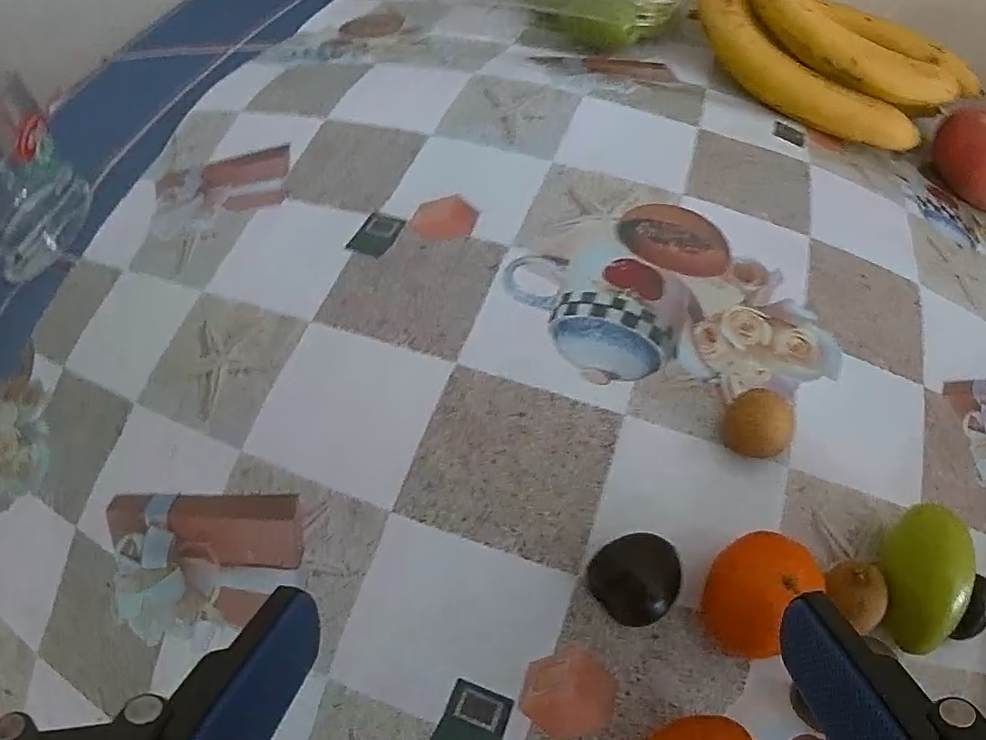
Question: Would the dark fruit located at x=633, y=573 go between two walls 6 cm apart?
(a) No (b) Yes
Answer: b

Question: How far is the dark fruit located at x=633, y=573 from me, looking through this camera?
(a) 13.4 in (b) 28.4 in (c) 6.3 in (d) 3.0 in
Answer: c

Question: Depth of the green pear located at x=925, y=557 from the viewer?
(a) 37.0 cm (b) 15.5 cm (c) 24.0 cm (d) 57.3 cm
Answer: b

